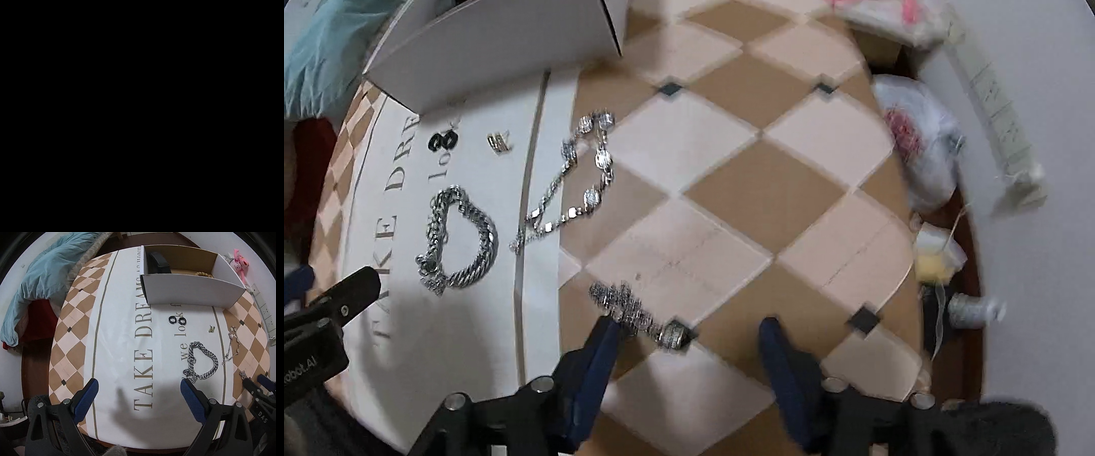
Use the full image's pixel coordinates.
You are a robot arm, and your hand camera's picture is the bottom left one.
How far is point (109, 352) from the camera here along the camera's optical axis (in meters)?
0.174

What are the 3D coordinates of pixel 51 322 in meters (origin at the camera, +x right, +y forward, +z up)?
(-0.420, 0.373, 0.130)

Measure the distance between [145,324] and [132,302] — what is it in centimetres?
5.6

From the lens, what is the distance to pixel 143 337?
169mm

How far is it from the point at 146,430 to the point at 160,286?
0.224 meters

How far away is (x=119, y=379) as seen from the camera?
161mm

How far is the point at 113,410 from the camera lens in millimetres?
151

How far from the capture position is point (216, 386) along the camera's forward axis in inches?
5.07

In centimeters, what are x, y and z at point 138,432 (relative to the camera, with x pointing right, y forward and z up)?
(-0.1, 13.5, -13.7)

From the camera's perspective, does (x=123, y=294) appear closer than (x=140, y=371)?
No

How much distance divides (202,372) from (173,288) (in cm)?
13.6

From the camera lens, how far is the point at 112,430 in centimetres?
14.2

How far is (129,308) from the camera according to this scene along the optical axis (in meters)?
0.187

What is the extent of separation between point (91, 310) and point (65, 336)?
3.40 inches

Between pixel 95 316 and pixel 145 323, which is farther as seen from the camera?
pixel 95 316

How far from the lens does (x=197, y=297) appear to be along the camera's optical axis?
144mm

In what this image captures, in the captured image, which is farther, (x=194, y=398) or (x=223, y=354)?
(x=223, y=354)
